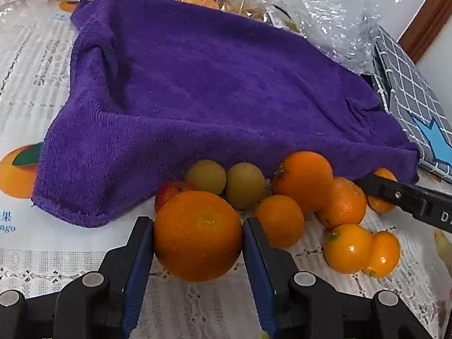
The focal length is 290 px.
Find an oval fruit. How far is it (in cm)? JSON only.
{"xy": [198, 239], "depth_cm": 10.6}
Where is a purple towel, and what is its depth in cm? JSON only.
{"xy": [172, 84], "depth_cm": 23.5}
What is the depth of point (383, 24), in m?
0.547
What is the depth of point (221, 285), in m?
0.141
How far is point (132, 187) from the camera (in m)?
0.153
